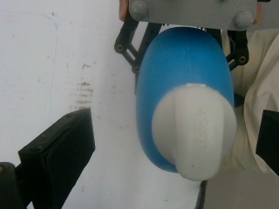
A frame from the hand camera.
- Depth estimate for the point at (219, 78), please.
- 91mm
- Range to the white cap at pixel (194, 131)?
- 71mm
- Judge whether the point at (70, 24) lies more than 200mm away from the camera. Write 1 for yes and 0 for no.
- 1
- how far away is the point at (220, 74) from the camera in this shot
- 92mm
